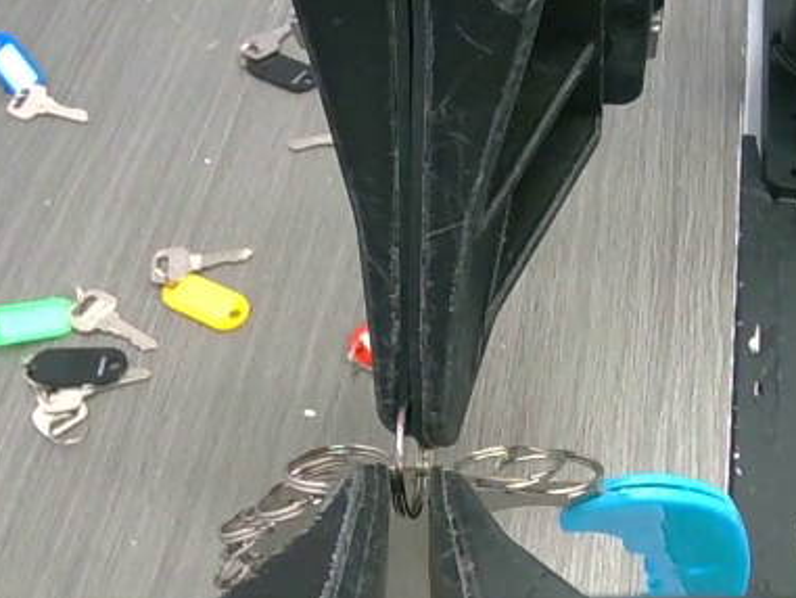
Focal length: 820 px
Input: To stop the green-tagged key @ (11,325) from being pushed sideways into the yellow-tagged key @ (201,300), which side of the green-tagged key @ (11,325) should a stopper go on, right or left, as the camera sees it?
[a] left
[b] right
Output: b
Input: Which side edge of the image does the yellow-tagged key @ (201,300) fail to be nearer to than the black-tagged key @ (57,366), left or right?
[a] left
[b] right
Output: a
